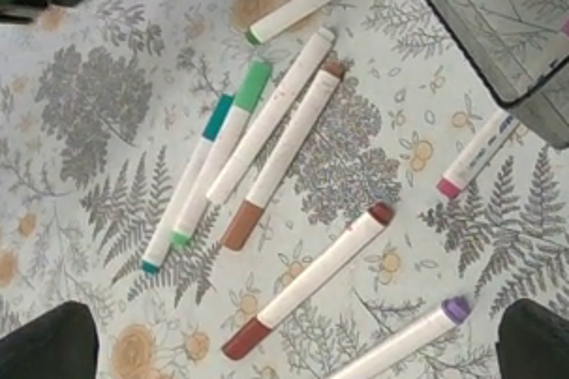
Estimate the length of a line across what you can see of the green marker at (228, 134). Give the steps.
True span ≈ 12.8 cm
Edges: (176, 246), (264, 60)
Span in pixels = √((264 − 176)² + (246 − 60)²) = 206 px
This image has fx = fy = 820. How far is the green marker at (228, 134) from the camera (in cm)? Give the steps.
Depth = focal length × true span / span in pixels = 820 × 12.8 / 206 = 51.0 cm
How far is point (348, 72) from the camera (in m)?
0.464
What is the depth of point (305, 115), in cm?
46.5
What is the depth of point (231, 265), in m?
0.480
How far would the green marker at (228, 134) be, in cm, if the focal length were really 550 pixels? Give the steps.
Depth = focal length × true span / span in pixels = 550 × 12.8 / 206 = 34.2 cm
